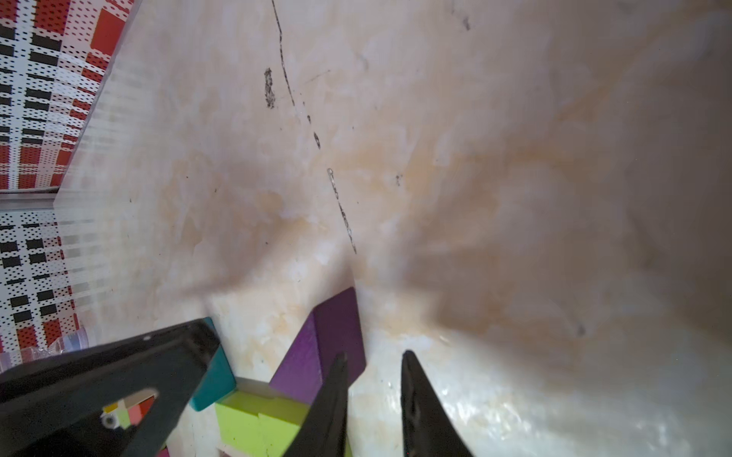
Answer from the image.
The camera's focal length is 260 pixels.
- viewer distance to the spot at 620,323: 7.5 centimetres
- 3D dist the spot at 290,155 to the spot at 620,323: 15.0 centimetres
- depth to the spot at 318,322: 10.7 centimetres
